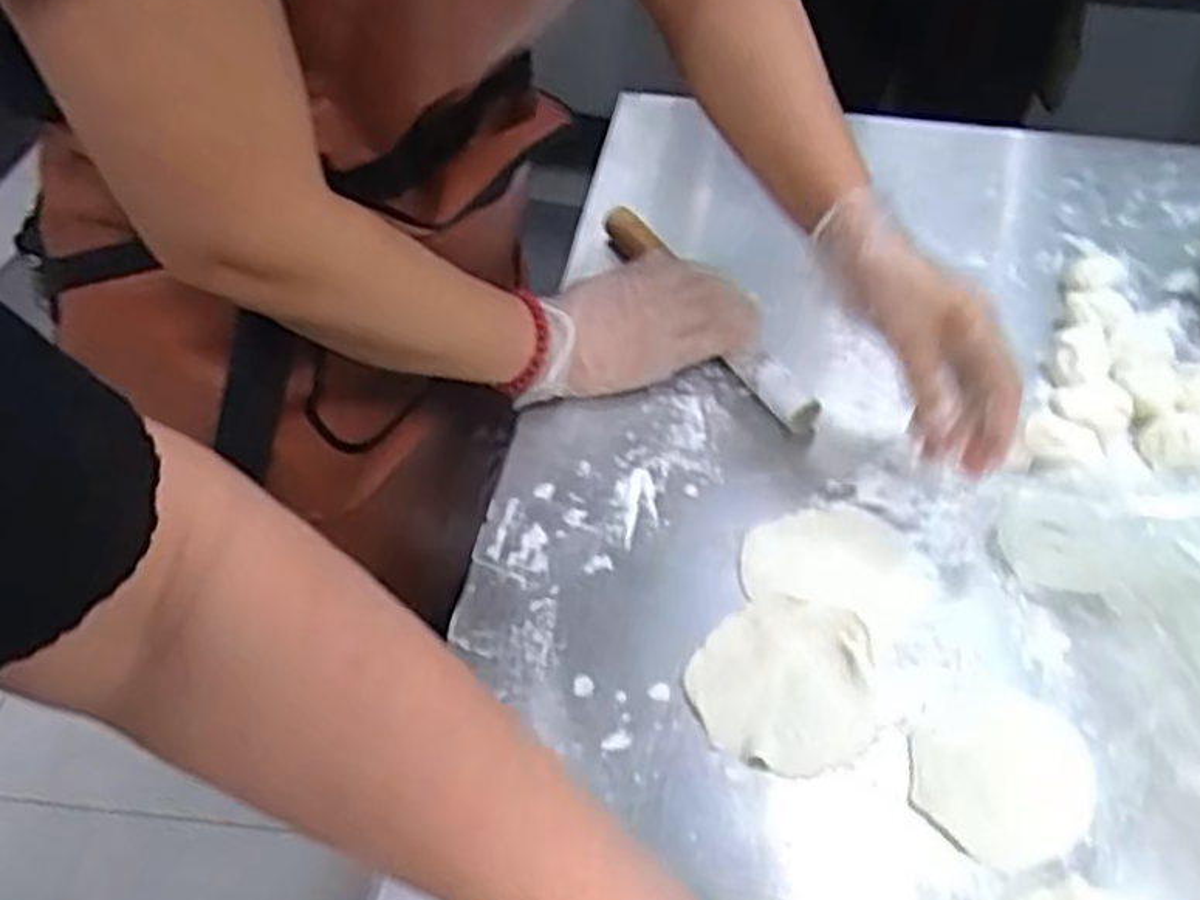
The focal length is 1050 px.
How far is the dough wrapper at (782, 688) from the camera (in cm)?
55.3
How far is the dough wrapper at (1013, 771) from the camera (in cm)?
52.9
